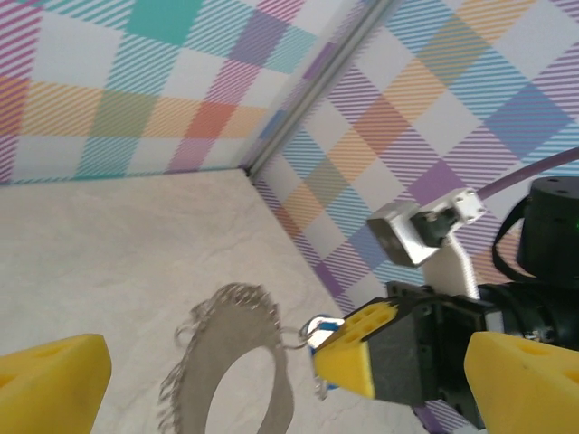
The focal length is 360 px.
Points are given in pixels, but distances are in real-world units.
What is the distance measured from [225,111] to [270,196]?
0.293 meters

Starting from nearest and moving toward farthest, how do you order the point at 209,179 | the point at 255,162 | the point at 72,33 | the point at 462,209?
the point at 462,209 < the point at 72,33 < the point at 209,179 < the point at 255,162

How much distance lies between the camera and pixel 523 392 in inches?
2.88

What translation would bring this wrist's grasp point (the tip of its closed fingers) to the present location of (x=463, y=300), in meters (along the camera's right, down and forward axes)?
(0.109, 0.015, 0.124)

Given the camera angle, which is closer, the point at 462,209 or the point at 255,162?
the point at 462,209

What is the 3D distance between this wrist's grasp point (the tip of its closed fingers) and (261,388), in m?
0.490

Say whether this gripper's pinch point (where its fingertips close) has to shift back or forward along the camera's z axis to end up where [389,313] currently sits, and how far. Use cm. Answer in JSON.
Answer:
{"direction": "forward", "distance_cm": 13.7}

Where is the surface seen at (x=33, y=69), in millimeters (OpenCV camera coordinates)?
(-292, -173, 408)

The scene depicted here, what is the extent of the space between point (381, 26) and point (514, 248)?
479 mm

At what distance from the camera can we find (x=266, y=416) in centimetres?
50.7

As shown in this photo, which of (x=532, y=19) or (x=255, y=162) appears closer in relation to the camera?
(x=532, y=19)

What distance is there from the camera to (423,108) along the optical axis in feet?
2.181

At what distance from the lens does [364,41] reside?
2.307 feet

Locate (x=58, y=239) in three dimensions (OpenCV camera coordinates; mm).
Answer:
(-315, 29, 491)

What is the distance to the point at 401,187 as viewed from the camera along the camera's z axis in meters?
0.714

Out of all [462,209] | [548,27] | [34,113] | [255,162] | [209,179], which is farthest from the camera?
[255,162]

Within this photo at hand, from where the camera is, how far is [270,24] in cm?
57.0

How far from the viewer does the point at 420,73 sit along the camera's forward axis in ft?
2.158

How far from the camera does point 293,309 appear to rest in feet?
2.207

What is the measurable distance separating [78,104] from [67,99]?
16 mm

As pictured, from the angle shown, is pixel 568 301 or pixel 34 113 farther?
pixel 34 113

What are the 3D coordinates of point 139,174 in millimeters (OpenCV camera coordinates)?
(-276, -83, 676)

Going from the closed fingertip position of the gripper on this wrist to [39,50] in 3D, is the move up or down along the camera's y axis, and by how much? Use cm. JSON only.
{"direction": "up", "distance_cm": 22.5}

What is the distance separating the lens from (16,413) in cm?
6.4

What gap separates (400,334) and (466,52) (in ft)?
1.914

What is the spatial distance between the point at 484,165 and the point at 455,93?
137mm

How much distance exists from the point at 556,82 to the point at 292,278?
0.553 meters
